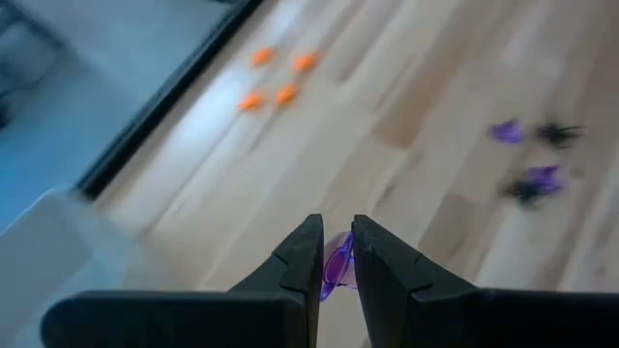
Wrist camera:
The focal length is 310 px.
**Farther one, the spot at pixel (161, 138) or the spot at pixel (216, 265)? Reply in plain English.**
The spot at pixel (161, 138) is the more distant one.

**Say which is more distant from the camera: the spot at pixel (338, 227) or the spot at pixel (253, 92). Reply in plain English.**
Looks like the spot at pixel (253, 92).

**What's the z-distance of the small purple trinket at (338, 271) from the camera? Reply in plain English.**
Depth: 24.3 cm.

